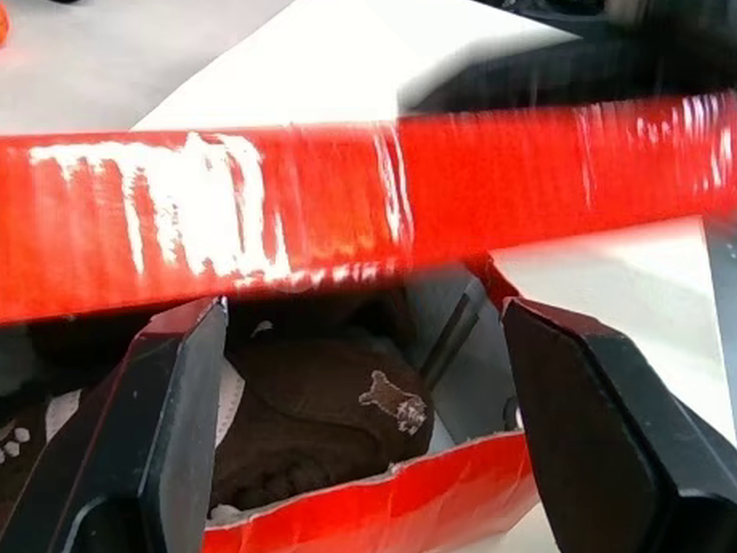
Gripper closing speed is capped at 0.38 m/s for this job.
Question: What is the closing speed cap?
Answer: 0.38 m/s

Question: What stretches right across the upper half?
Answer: a shiny red strip-like panel

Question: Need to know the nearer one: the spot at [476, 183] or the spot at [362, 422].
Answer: The spot at [476, 183]

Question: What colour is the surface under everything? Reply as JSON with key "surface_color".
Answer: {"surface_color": "white"}

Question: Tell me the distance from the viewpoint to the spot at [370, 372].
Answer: 21.4 cm

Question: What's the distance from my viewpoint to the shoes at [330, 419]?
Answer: 19.8 cm

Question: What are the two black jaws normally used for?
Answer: gripping objects

